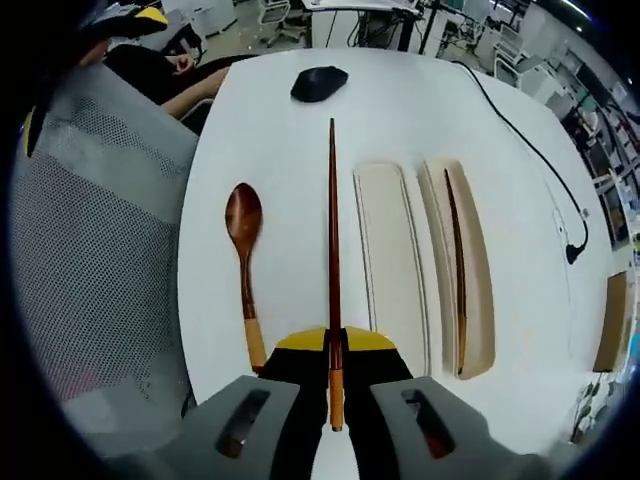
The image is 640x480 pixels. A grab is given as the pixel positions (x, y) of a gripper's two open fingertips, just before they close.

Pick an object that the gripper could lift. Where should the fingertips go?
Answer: [[291, 86], [341, 94]]

